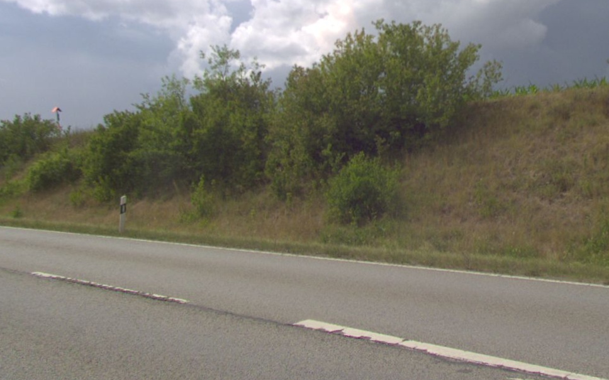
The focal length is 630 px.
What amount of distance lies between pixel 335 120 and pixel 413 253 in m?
7.92

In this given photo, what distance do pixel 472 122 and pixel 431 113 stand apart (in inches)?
54.4

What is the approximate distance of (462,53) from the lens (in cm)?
1853

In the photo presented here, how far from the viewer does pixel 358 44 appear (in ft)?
66.1

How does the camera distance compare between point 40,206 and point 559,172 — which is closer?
point 559,172

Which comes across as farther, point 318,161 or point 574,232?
point 318,161

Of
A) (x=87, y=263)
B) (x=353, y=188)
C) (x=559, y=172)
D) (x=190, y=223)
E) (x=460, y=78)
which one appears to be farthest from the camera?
(x=190, y=223)

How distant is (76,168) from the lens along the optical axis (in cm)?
2950

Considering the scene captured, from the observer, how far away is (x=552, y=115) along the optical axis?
1607cm

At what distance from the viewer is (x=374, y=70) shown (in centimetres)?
1978

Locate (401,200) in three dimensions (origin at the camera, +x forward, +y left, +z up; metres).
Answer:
(15.68, -2.45, -0.25)

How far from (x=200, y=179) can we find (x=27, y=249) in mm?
8712

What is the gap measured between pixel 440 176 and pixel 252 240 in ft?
16.8

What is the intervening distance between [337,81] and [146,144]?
8472 mm

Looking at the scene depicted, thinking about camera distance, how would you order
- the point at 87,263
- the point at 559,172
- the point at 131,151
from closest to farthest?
the point at 87,263, the point at 559,172, the point at 131,151

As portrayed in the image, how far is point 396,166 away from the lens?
17.4 meters

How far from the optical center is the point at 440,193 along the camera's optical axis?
15.2m

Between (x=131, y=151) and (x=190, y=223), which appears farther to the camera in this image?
(x=131, y=151)

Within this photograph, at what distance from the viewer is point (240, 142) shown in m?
21.6

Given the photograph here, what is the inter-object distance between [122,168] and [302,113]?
355 inches

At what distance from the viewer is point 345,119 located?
63.6 feet

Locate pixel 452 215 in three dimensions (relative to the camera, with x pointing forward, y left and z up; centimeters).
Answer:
(1432, -343, -56)

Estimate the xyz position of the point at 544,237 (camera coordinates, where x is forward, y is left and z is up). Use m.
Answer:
(11.98, -4.68, -0.90)
